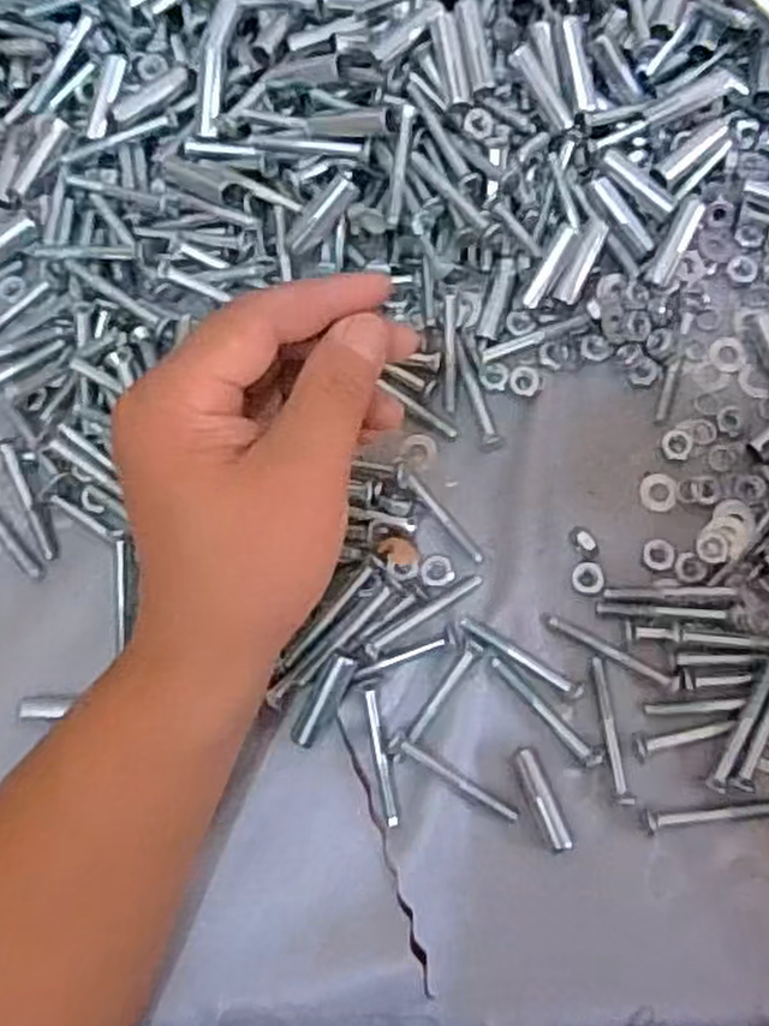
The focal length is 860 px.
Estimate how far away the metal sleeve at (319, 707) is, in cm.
33.3
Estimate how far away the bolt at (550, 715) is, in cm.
33.7
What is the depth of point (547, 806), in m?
0.325
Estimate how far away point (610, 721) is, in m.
0.332
